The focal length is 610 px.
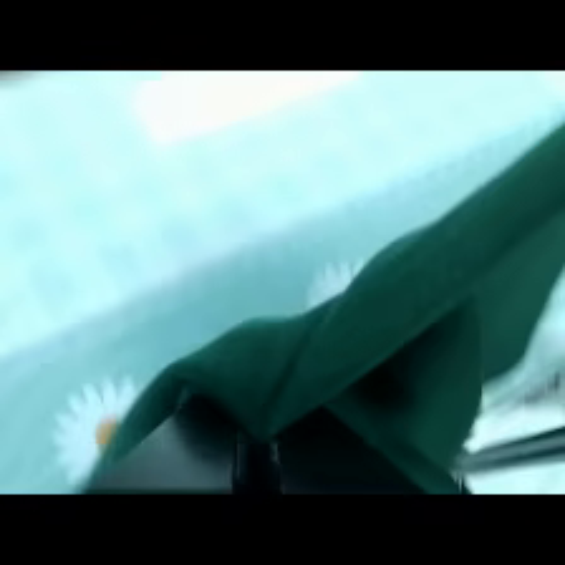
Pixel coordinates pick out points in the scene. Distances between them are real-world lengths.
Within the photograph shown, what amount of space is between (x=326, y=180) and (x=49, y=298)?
0.363 metres

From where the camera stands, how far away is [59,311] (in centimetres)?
64.3

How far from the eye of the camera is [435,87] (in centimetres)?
86.2

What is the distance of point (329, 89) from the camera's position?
83.2cm

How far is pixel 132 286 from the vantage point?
66.8 centimetres

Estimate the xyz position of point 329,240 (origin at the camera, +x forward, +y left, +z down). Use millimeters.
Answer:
(730, -79, -62)

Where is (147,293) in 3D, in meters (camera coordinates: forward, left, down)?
(0.666, 0.127, 0.002)

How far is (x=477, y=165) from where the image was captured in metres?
0.814

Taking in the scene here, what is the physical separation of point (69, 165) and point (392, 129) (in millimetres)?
422

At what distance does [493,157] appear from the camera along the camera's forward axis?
2.700ft

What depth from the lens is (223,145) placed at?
767 millimetres

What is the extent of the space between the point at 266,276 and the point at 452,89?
16.40 inches

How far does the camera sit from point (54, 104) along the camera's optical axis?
75.6 centimetres

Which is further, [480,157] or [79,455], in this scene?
[480,157]

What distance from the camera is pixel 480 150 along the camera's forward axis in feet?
2.706

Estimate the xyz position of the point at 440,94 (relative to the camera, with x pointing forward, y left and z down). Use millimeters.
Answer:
(858, -250, -280)

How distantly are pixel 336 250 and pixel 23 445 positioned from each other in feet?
1.316

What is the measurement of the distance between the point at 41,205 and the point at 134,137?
145mm

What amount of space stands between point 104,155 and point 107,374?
277mm

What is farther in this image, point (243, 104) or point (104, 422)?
point (243, 104)
